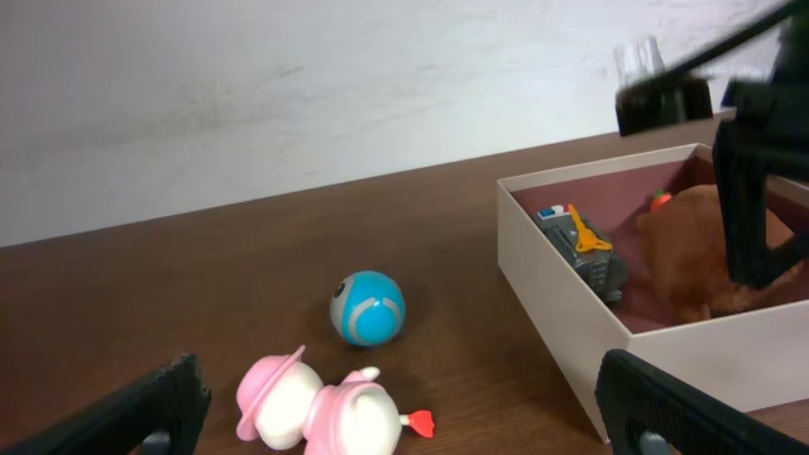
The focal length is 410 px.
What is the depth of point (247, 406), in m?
0.25
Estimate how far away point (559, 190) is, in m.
0.38
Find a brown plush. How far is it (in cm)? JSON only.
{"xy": [680, 229], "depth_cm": 30.8}
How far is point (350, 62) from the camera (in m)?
0.55
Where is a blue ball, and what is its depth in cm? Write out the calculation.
Pixel: (367, 298)
Endpoints: (331, 309), (405, 309)
Apparent span = 405 - 331 = 74 px
Real span ≈ 5.5 cm
Depth = focal length * real span / apparent span = 410 * 5.5 / 74 = 30.5 cm
